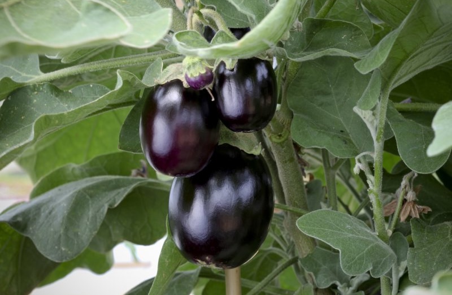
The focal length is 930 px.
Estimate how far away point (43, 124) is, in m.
0.97
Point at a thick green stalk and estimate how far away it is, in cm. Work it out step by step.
Location: (107, 65)
Endpoints: (26, 82), (178, 55)
Size in pixels = sqrt((178 - 26)^2 + (82 - 55)^2) = 154 px
Real size: about 17.2 cm
Distance from the camera = focal length * real size / size in pixels = 930 * 17.2 / 154 = 103.9 cm
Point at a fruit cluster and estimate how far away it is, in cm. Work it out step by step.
Location: (209, 168)
Endpoints: (209, 69), (217, 266)
Size in pixels = sqrt((217 - 209)^2 + (266 - 69)^2) = 197 px
Real size: about 19.9 cm
Distance from the camera = focal length * real size / size in pixels = 930 * 19.9 / 197 = 93.9 cm
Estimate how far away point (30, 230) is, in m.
1.24
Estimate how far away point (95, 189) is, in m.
1.30
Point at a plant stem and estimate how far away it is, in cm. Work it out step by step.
Location: (379, 179)
Endpoints: (382, 293), (384, 86)
Size in pixels = sqrt((384 - 382)^2 + (293 - 86)^2) = 207 px
Real size: about 21.9 cm
Distance from the camera = focal length * real size / size in pixels = 930 * 21.9 / 207 = 98.4 cm
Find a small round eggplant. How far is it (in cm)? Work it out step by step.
Location: (222, 209)
Endpoints: (196, 263), (249, 154)
Size in pixels = sqrt((249 - 196)^2 + (263 - 154)^2) = 121 px
Real size: about 12.4 cm
Distance from the camera = focal length * real size / size in pixels = 930 * 12.4 / 121 = 95.3 cm
